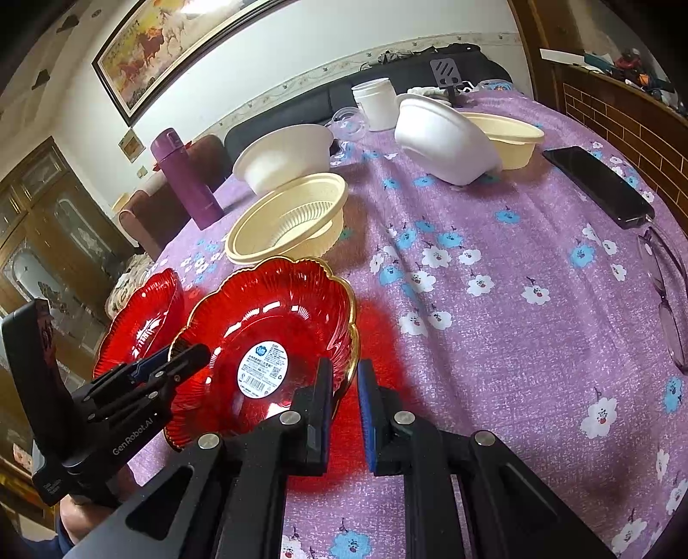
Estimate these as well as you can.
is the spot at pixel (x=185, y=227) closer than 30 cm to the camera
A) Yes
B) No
B

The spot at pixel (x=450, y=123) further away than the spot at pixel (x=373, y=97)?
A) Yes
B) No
B

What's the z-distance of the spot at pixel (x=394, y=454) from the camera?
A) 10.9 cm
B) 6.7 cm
B

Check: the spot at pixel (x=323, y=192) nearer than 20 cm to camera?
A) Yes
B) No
B

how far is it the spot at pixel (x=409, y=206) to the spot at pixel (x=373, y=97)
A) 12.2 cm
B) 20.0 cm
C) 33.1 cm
C

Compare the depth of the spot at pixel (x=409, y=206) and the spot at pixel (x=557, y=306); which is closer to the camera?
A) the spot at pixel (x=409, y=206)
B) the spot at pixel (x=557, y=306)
B

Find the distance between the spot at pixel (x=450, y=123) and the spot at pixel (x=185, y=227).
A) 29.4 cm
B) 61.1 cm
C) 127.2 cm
B

